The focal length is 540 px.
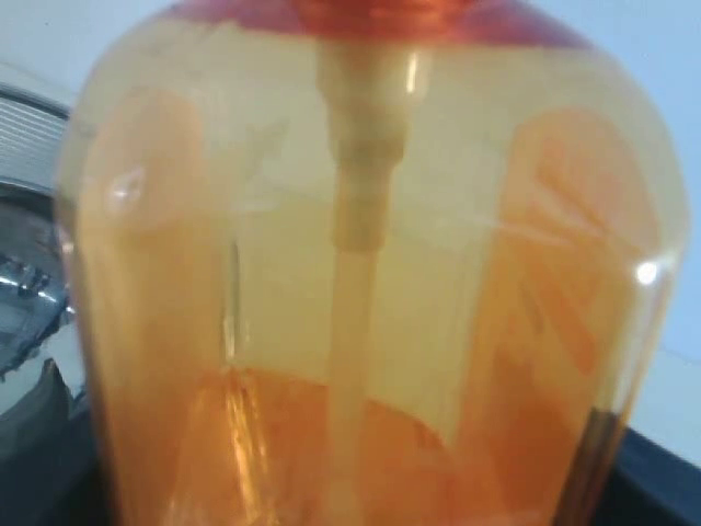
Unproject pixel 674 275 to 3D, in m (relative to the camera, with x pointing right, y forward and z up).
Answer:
(0.250, 0.420, -0.027)

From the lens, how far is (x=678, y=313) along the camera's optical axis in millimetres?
446

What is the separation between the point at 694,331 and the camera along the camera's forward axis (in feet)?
1.49

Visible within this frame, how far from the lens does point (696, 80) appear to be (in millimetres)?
339

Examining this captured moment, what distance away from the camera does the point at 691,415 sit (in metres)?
0.41

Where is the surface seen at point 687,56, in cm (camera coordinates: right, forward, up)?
(20.6, 33.2, 11.2)

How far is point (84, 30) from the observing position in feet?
1.27

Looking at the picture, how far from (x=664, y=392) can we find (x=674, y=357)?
64 mm

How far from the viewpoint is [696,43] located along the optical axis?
327mm

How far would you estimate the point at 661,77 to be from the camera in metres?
0.34

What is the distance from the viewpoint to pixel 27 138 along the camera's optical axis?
26.1 cm

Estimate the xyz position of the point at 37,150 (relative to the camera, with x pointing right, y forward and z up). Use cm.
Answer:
(-15.1, 26.5, 4.4)

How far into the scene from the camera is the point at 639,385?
41.5cm
